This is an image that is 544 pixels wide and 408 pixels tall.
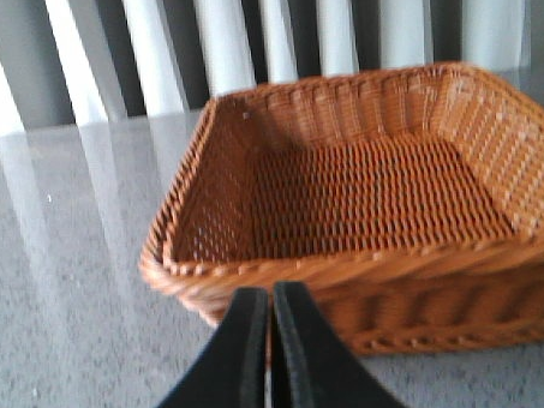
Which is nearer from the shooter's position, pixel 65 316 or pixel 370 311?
pixel 370 311

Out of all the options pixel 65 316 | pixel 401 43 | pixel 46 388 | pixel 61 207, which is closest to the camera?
pixel 46 388

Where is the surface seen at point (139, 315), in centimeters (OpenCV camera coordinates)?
(-7.8, 6.6, 35.7)

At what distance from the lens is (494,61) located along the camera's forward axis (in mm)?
751

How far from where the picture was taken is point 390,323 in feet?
0.939

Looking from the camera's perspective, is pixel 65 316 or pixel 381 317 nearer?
pixel 381 317

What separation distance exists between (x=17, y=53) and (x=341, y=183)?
502mm

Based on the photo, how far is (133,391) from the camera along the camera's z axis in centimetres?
29.8

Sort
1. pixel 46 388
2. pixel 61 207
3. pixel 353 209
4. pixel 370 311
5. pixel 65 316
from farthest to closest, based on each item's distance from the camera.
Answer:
pixel 61 207 → pixel 353 209 → pixel 65 316 → pixel 46 388 → pixel 370 311

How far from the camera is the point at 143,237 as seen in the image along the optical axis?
450 millimetres

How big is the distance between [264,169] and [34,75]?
1.366ft

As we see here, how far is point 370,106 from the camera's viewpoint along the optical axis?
53.5 centimetres

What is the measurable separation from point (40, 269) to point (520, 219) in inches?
12.92

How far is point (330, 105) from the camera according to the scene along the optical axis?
1.766 feet

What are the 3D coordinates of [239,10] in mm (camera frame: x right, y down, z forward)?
(-40, -242, 725)

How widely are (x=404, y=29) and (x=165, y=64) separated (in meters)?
0.307

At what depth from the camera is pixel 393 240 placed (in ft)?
1.234

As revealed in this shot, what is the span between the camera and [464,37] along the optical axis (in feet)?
2.488

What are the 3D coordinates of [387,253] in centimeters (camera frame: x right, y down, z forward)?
(4.9, 2.1, 25.3)

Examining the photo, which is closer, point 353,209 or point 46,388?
point 46,388

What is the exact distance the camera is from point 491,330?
28.8 cm

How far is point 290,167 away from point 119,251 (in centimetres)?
16.1

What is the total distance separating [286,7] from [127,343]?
510mm
